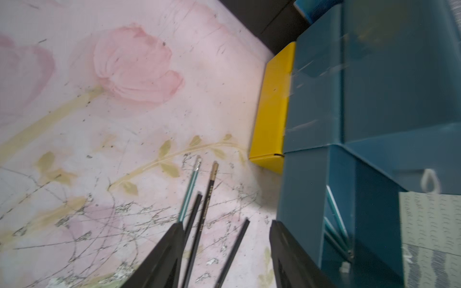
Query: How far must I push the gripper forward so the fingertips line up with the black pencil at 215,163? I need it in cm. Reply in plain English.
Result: 14.9 cm more.
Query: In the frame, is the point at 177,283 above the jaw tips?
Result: No.
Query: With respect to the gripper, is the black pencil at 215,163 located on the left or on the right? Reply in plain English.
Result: That's left.
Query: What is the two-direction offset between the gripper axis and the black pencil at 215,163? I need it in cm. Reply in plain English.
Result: It's 1.9 cm to the left and 5.7 cm down.
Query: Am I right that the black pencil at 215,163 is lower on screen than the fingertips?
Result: No.
